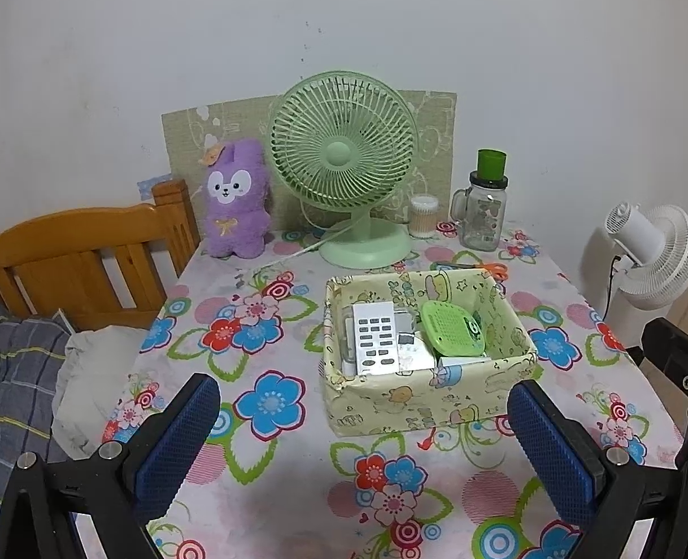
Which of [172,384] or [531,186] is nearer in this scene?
[172,384]

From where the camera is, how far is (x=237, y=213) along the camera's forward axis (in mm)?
605

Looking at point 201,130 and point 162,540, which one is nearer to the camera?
point 162,540

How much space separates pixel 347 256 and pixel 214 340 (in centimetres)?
26.8

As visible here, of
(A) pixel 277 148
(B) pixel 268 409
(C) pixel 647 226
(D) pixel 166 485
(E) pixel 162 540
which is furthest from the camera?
(C) pixel 647 226

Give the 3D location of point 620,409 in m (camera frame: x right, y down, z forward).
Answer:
(0.334, 0.161, 0.301)

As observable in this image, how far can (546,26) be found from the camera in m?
0.493

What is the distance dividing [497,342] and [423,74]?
1.689 feet

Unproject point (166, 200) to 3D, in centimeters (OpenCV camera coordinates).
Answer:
(-36.7, -16.1, 63.9)

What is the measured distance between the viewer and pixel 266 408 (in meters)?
0.365

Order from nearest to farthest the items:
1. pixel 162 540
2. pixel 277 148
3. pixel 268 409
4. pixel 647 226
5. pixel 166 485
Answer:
pixel 166 485 → pixel 162 540 → pixel 268 409 → pixel 277 148 → pixel 647 226

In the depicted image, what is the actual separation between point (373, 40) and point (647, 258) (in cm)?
78.6

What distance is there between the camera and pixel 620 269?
654 mm

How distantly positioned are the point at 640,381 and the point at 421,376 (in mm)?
343

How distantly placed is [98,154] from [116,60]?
0.706 ft

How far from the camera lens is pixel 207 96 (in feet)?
1.878

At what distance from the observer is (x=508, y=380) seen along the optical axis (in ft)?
0.938

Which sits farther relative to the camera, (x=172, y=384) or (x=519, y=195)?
(x=519, y=195)

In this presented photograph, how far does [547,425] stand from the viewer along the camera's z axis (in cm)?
7.6

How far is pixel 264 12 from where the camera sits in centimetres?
48.8

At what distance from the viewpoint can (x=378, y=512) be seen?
259mm

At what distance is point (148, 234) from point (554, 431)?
0.794 meters

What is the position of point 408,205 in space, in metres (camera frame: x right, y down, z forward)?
(0.136, -0.158, 0.723)
